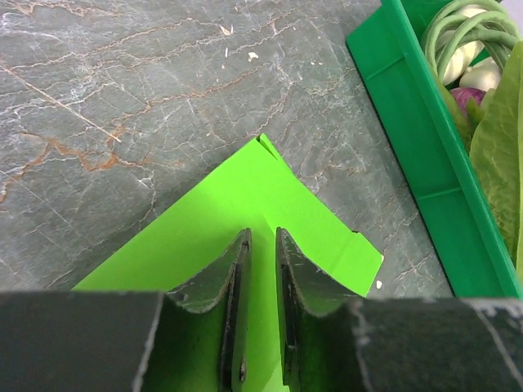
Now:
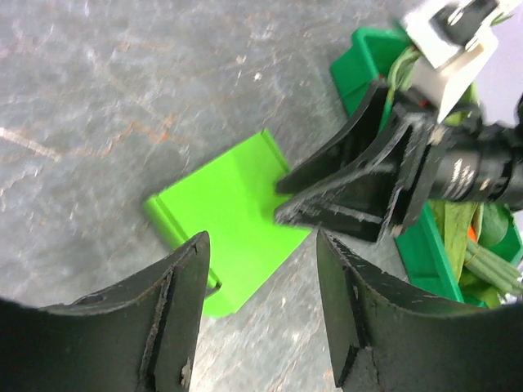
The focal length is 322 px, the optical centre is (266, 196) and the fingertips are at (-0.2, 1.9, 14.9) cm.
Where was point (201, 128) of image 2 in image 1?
[173, 140]
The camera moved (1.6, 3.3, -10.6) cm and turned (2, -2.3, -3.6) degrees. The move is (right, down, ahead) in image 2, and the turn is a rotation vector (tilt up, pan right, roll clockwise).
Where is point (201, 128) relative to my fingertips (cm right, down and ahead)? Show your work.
Match in image 1: (173, 140)
Lens distortion: small
Corrected for the turn = (173, 140) rotated by (-2, 2.3, 3.6) degrees = (191, 147)
Shift in y = 147 - 128 = 19 px
Pixels from centre = 147 - 196 = -49 px
Depth = (focal length * move down - pixels from centre * move ahead) / shift = (322 * 3.3 - (-49) * (-10.6)) / 19 = (1062.6 - 519.4) / 19 = 543.2 / 19 = 28.6 cm
Right of the camera = (x - centre x) * depth / focal length = (201 - 266) * 28.6 / 322 = -5.8 cm
Down from the camera = (y - centre y) * depth / focal length = (128 - 196) * 28.6 / 322 = -6.0 cm
Offset = (right, down, depth) - fingertips = (-5.8, -6.0, 28.6) - (-0.2, 1.9, 14.9) = (-5.6, -7.9, 13.7) cm
Would the fingertips close on that exact spot? no
